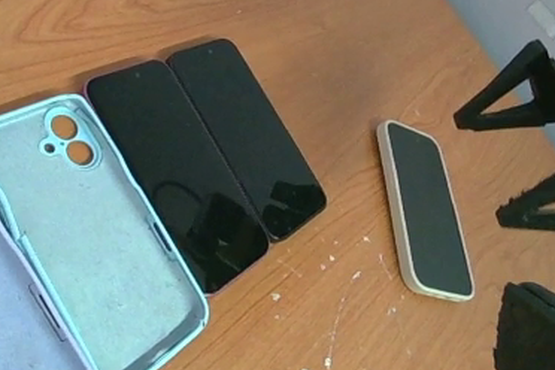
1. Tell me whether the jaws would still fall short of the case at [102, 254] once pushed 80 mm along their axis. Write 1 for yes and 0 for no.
1
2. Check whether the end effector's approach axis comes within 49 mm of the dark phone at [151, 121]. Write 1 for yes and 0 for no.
0
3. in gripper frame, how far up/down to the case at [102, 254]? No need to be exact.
It's 127 mm down in the gripper's frame.
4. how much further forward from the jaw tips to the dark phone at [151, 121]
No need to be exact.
It's 254 mm.
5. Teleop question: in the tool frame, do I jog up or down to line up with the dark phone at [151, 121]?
Go down.
